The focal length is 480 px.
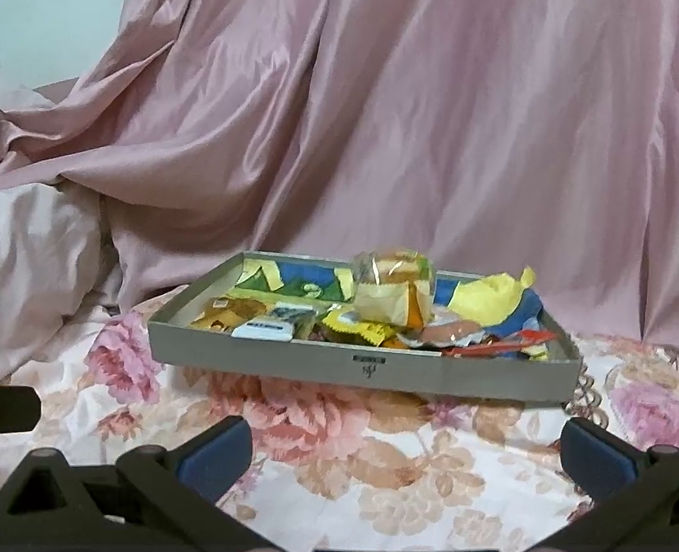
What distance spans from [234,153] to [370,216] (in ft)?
0.742

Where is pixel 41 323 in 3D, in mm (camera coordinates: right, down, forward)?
(-315, 43, 434)

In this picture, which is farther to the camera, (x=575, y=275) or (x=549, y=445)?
(x=575, y=275)

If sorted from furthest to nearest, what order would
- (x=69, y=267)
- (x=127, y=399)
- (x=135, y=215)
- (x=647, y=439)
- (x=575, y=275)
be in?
1. (x=575, y=275)
2. (x=135, y=215)
3. (x=69, y=267)
4. (x=127, y=399)
5. (x=647, y=439)

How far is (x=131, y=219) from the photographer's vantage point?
54.4 centimetres

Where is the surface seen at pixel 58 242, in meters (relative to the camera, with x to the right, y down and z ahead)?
(-0.307, -0.040, 0.458)

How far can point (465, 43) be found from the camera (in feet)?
2.099

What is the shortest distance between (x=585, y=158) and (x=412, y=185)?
26.1 cm

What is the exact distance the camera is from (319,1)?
605mm

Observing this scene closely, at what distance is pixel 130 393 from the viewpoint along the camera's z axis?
415 millimetres

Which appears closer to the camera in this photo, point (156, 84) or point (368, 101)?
point (156, 84)

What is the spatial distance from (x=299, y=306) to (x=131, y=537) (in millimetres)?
466

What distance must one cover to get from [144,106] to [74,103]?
0.112 metres

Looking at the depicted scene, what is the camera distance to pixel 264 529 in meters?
0.283

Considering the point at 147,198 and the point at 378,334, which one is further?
the point at 147,198

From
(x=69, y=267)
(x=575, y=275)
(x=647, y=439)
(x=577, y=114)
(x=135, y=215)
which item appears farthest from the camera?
(x=575, y=275)

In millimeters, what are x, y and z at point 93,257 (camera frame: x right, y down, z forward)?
(-295, -25, 522)

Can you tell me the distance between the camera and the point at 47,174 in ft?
1.452

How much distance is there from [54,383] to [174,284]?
0.658 ft

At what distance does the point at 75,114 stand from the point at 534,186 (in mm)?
642

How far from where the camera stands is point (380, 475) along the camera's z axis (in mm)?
342

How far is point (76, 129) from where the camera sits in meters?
0.567

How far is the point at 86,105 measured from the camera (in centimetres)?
55.0
